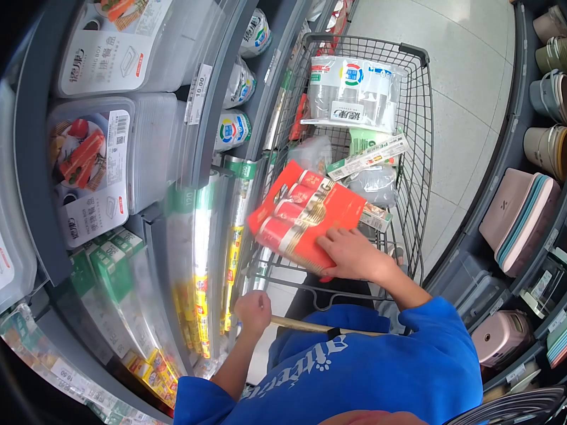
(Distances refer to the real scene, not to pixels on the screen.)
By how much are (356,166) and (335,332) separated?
0.55 m

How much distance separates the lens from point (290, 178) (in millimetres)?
637

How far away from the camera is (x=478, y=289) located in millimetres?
851

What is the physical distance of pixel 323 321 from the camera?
57.8 centimetres

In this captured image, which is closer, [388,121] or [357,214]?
[357,214]

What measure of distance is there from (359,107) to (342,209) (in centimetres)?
36.2

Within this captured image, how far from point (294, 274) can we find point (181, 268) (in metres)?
1.41

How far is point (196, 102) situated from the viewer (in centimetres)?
29.9

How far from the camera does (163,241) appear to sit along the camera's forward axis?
18.26 inches

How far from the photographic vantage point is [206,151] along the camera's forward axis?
1.195ft

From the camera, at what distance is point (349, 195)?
2.026ft

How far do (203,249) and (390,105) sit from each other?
2.508ft

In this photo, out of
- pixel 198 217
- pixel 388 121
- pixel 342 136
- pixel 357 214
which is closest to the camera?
pixel 198 217

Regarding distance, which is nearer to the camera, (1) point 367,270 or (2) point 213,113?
(2) point 213,113

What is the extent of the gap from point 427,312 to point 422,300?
45 millimetres

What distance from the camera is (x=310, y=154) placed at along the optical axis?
0.68m

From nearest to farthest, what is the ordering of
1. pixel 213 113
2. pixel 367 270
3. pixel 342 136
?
pixel 213 113 → pixel 367 270 → pixel 342 136

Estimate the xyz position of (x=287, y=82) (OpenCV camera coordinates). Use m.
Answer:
(0.004, -0.489, 0.718)

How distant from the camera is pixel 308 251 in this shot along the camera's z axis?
508mm

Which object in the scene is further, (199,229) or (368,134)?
(368,134)

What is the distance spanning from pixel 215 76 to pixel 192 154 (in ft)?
0.47

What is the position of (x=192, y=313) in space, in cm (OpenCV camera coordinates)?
(-32.9, 35.0, 66.2)

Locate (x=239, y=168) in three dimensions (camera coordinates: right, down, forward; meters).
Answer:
(-0.145, -0.143, 0.689)
